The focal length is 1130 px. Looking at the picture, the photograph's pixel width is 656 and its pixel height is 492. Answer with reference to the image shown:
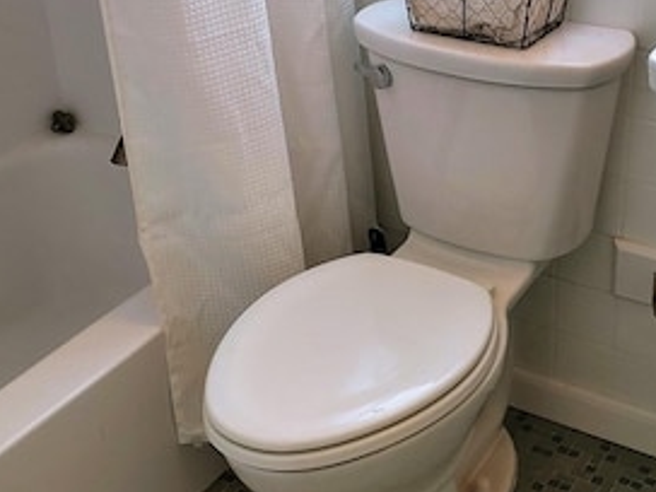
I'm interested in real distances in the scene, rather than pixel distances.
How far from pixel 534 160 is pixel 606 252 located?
0.96 feet

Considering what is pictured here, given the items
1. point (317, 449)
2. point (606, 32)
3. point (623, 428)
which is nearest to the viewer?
point (317, 449)

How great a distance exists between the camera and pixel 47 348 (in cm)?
222

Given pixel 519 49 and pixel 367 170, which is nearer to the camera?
pixel 519 49

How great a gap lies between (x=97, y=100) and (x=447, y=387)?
1.14 meters

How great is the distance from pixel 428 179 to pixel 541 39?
28cm

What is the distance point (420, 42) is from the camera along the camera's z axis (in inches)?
62.0

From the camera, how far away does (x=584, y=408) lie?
196cm

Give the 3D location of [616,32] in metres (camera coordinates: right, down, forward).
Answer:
(0.41, -0.31, 1.57)

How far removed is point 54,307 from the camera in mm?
2315

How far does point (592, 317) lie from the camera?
1.87 metres

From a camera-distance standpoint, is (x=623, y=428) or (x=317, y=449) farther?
(x=623, y=428)

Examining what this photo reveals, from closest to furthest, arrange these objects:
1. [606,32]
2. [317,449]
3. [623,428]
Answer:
[317,449], [606,32], [623,428]

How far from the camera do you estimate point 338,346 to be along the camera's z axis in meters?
1.48

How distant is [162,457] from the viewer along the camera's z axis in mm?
1804

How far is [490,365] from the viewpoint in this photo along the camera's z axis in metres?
1.47

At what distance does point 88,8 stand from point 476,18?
0.92 metres

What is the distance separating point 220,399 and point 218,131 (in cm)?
39

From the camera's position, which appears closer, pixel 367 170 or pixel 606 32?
pixel 606 32

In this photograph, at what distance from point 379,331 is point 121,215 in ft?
2.90

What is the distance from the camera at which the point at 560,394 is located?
1.98 metres

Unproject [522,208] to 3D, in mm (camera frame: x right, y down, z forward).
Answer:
(283, -54, 1626)

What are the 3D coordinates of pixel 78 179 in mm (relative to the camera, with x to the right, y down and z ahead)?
(-479, -130, 2266)
